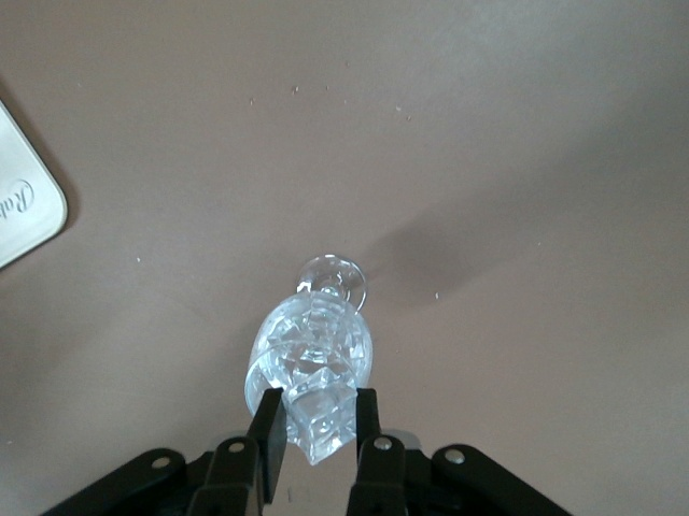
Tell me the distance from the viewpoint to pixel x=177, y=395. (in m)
0.457 metres

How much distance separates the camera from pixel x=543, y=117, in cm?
37.1 centimetres

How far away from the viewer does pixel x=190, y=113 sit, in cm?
38.8 centimetres

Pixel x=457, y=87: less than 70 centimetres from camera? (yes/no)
yes

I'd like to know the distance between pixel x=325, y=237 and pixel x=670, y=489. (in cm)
46.2 centimetres

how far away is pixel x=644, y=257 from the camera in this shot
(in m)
0.394 metres

